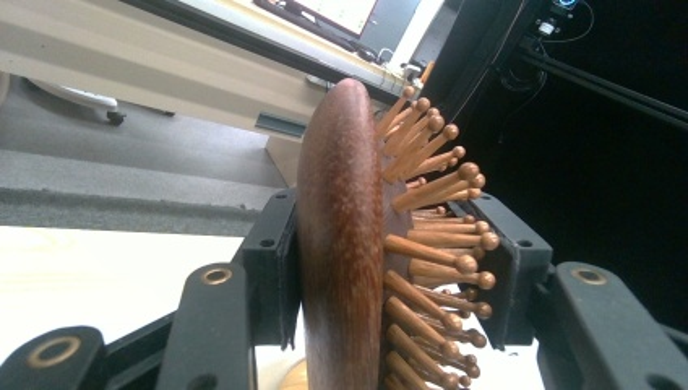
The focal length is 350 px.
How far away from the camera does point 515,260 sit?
0.262 ft

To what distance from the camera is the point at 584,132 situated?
1.112 m

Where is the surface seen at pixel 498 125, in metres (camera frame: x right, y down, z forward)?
(0.595, -0.267, 1.354)

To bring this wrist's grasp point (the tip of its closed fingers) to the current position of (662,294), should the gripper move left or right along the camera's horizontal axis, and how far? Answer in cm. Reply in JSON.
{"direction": "right", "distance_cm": 82.8}

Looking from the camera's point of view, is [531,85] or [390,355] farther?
[531,85]

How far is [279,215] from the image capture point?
9.8 cm

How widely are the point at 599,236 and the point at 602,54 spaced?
577 millimetres

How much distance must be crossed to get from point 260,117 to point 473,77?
0.804 meters

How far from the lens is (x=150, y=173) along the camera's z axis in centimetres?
140.9

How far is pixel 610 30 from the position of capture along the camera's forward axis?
110.4cm

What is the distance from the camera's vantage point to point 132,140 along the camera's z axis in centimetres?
153.0

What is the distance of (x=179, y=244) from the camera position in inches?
13.38

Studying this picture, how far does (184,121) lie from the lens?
74.59 inches

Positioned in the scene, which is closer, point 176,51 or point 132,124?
point 176,51

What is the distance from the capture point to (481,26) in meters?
1.186

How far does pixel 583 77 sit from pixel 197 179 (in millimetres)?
1472

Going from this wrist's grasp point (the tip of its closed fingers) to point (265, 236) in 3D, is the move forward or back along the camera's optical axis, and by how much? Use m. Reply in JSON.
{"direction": "back", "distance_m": 0.028}

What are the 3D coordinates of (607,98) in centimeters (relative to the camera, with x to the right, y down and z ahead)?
(78.2, -28.8, 103.8)

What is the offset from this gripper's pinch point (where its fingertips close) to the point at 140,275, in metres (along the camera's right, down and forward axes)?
(-0.175, 0.058, 0.171)

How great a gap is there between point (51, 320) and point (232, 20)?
102.8cm

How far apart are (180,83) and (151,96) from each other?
0.104 m

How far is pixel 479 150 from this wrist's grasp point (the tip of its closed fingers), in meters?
1.414

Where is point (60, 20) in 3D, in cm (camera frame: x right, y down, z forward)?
(-77.1, -47.5, 95.0)

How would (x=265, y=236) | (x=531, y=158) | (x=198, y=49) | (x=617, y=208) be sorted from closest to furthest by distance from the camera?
1. (x=265, y=236)
2. (x=617, y=208)
3. (x=198, y=49)
4. (x=531, y=158)

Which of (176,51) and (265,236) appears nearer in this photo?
(265,236)

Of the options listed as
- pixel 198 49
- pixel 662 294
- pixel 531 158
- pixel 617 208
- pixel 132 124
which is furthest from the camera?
pixel 132 124

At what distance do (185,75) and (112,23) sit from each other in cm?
23.5
